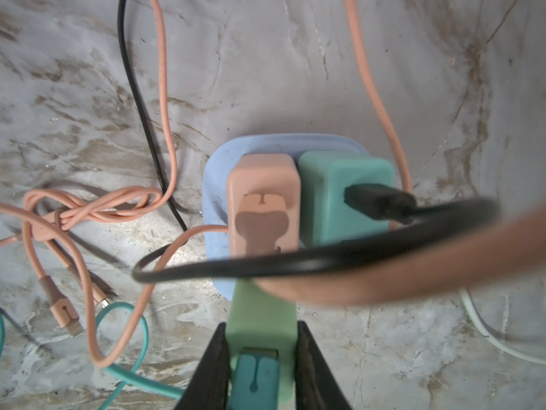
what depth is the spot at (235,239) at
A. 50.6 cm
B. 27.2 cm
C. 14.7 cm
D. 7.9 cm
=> D
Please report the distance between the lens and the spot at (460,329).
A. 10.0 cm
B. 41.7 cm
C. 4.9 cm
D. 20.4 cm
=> D
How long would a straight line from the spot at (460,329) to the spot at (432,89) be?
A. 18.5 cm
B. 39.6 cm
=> A
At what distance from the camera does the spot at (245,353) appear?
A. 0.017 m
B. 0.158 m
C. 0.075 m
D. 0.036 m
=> C
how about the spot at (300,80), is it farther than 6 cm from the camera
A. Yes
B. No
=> A
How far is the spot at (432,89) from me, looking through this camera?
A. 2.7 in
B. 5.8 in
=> B
